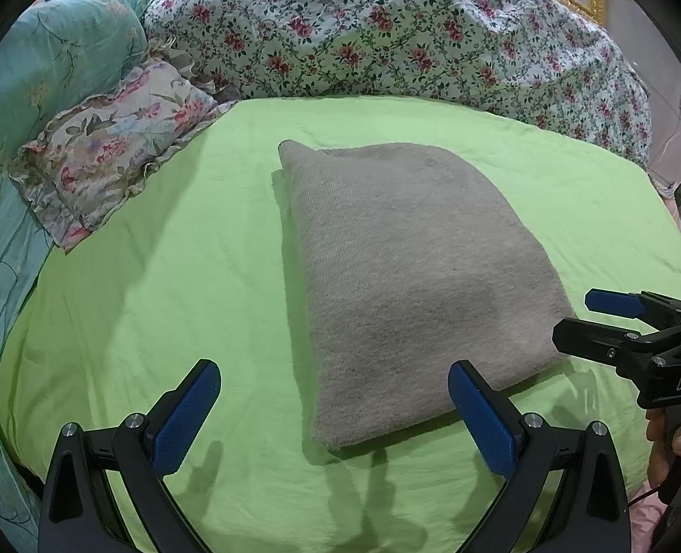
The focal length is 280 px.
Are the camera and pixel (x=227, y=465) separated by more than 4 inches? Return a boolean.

true

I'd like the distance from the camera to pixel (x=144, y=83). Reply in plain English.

The depth is 12.6 inches.

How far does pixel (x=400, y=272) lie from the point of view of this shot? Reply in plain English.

Maybe 6.9 inches.

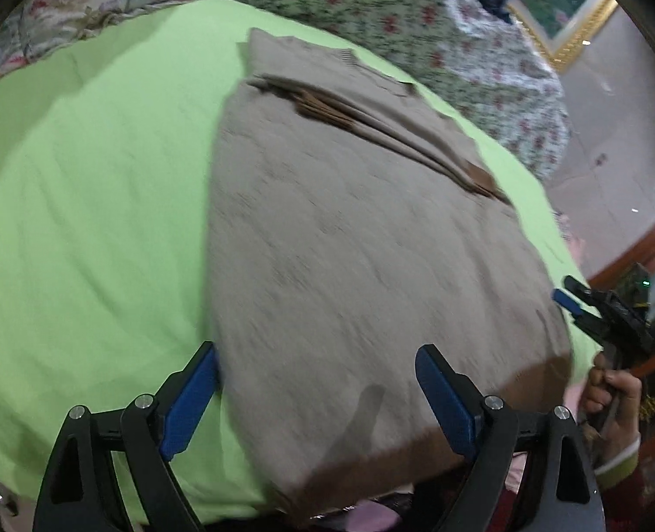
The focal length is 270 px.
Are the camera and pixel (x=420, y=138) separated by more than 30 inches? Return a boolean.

false

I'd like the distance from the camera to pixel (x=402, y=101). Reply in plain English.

The depth is 16.6 inches.

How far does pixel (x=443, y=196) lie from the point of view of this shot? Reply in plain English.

Maybe 12.0 inches.

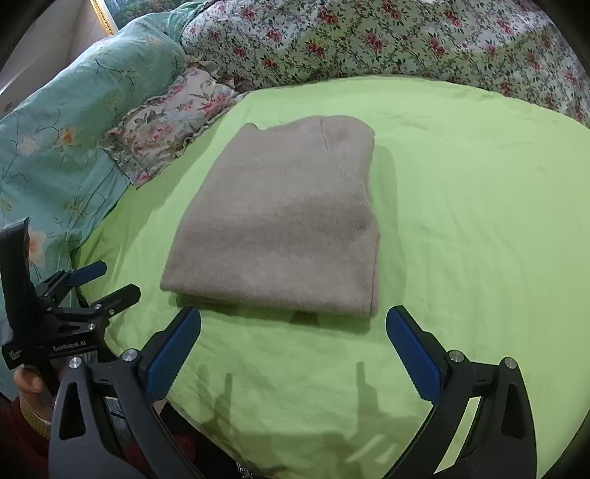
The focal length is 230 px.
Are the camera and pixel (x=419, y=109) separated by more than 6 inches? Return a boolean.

true

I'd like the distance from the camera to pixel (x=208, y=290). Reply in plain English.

The depth is 8.1 inches.

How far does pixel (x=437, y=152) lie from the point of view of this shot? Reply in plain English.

Maybe 9.9 inches.

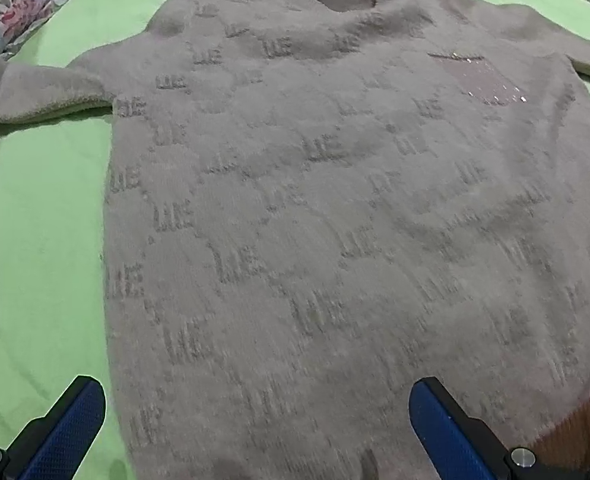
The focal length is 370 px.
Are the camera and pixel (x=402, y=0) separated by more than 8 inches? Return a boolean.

true

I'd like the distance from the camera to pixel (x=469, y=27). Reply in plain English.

The depth is 14.0 inches.

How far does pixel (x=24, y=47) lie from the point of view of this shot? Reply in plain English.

Maybe 14.4 inches.

